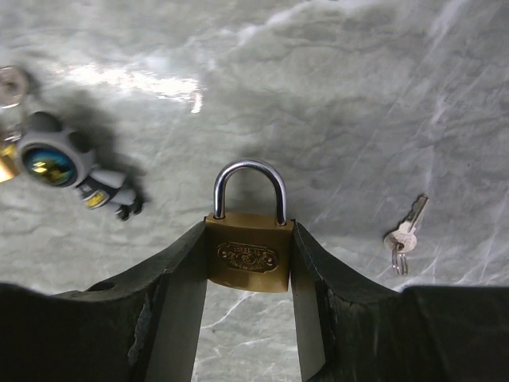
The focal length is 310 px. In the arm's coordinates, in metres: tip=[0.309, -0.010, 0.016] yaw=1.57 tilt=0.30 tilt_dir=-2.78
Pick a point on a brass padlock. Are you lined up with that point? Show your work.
Brass padlock: pixel (248, 244)
Where the gripper would land: (249, 228)
Offset right in the picture ≈ 0.003 m
Offset up in the picture ≈ 0.006 m (measured in the arm's xy plane; from this camera angle, the point appears below the landing spot)
Picture right, in the arm's axes = (cos(yaw), sin(yaw)) = (cos(1.57), sin(1.57)) = (0.001, 1.000)
Picture up, in the arm's axes = (-sin(yaw), cos(yaw)) = (-1.000, 0.001)
Move = offset right × picture right + offset up × picture up = 0.003 × (0.001, 1.000) + 0.006 × (-1.000, 0.001) = (-0.006, 0.003) m
New position = tip + move = (0.309, -0.010) + (-0.006, 0.003) = (0.303, -0.007) m
Distance to move = √((-0.006)² + 0.003²) = 0.007 m
Lined up (within 0.02 m)? 0.007 < 0.02, so yes
